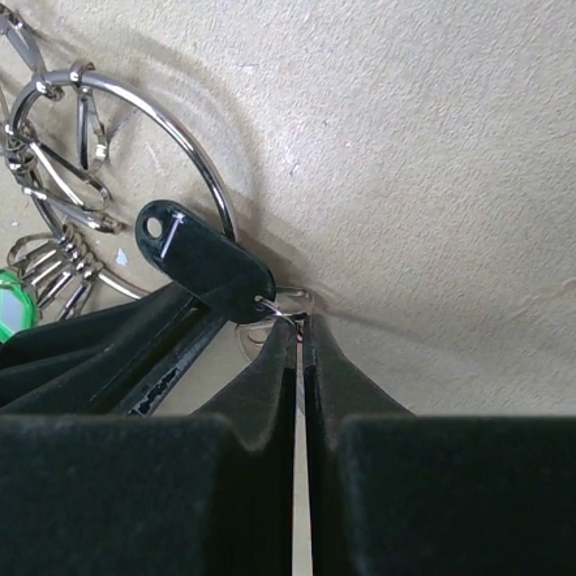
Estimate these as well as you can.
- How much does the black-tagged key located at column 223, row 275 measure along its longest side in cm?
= 4.3
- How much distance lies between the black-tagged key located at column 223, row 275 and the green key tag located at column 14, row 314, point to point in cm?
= 13.6
